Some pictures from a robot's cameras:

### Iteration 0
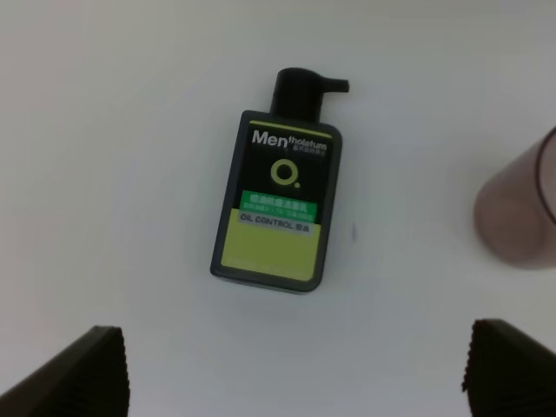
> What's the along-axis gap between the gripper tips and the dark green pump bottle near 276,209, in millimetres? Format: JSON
{"value_mm": 174}

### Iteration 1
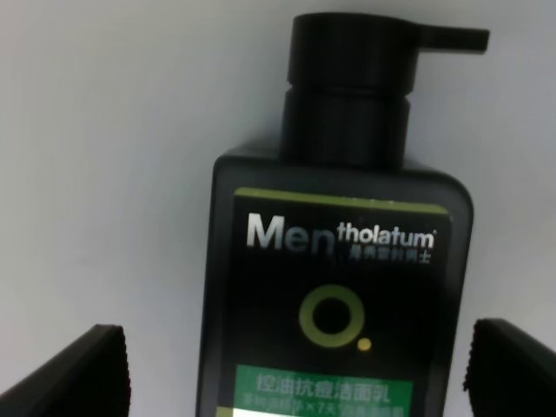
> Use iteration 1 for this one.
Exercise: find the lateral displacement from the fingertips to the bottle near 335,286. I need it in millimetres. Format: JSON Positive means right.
{"right_mm": 9}
